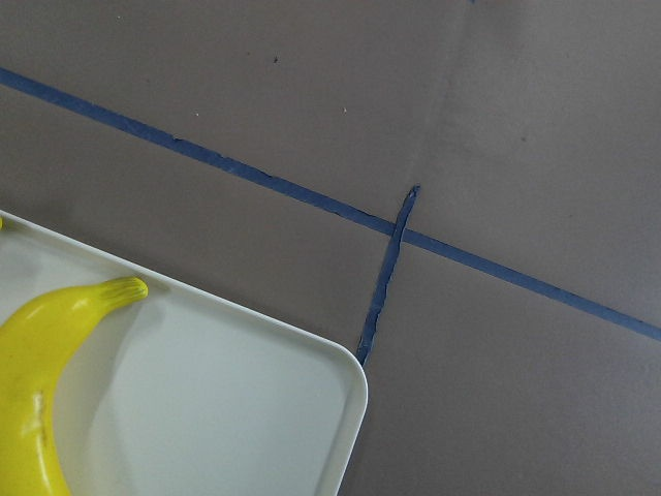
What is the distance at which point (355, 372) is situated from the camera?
31.9cm

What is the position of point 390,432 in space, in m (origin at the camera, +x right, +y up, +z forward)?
(0.041, -0.124, 0.328)

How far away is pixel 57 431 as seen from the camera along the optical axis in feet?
0.919

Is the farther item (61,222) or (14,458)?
(61,222)

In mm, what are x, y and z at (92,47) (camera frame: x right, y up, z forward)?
(-157, 134, 315)

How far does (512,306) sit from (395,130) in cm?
16.0

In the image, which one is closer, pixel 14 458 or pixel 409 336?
pixel 14 458

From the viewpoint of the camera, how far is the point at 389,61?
0.368 meters

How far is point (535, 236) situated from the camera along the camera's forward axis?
1.241ft

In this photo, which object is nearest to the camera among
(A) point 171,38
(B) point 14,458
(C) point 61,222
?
(B) point 14,458

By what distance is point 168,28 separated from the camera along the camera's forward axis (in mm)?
329

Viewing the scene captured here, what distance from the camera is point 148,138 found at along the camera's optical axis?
316 millimetres

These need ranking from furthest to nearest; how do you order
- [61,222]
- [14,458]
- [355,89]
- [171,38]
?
[355,89]
[171,38]
[61,222]
[14,458]

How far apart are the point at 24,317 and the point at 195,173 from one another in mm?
131

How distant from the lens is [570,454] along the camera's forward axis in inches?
14.15

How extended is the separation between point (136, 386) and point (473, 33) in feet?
1.191

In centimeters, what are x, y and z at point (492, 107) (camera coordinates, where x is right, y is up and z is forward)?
(12.9, 11.4, 38.4)

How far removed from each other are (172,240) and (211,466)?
0.470 ft

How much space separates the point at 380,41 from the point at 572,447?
1.117 feet

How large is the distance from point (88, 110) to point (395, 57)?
22.2cm

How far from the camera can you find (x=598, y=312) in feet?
1.257

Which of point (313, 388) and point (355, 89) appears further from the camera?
point (355, 89)

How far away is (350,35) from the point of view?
14.27 inches
